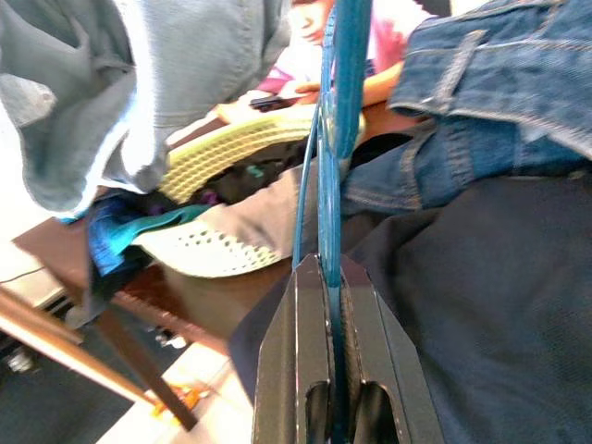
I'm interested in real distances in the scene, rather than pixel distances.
- Kindly provide the distance between the point at <284, 233> and the point at <364, 287>. Round it.
- 22 cm
- i need the depth for the point at <376, 180>
Round it.
- 31 cm
- Quick one: depth of the point at <349, 277>? Round it.
- 9 cm
- I'd like the distance from the camera to the point at <557, 82>. Round it.
- 21 cm
- Find the distance between the point at <284, 233> and the camera. Round it.
- 30 cm
- Between the point at <206, 246> and the point at <310, 347>, what's closest to the camera?
- the point at <310, 347>
- Tell me the distance from the viewpoint to the point at <364, 287>. Round it.
- 8 cm
